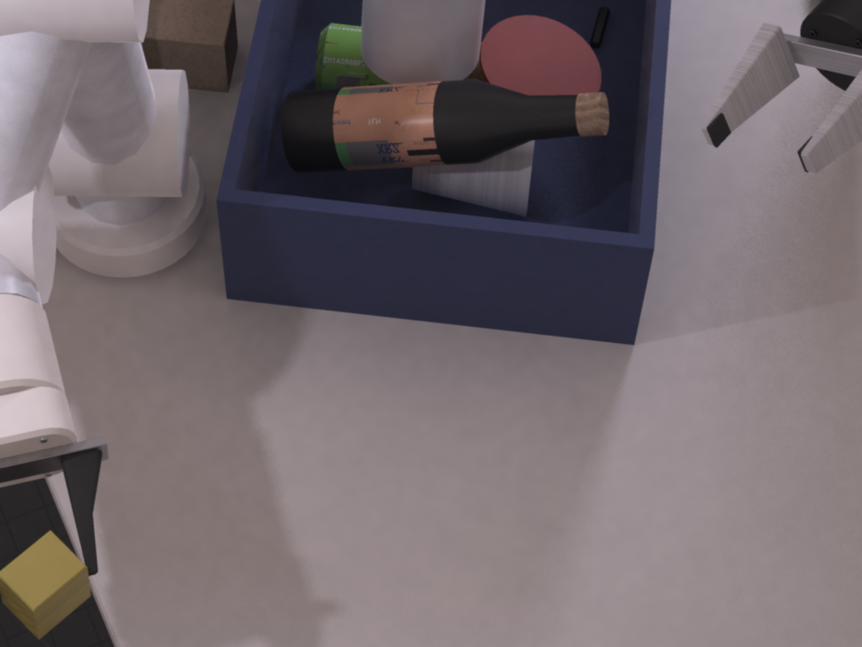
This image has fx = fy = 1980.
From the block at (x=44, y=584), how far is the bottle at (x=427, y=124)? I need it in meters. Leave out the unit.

0.46

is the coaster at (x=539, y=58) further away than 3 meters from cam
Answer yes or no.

no

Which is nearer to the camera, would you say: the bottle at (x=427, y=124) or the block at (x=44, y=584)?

block

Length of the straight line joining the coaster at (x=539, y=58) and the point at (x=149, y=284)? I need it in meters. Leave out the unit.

0.34

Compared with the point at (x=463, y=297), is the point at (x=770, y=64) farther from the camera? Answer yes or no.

no

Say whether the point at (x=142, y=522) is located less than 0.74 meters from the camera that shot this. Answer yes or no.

no

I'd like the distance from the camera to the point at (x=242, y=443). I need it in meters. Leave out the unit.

1.38

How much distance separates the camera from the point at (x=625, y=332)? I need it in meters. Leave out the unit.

1.43

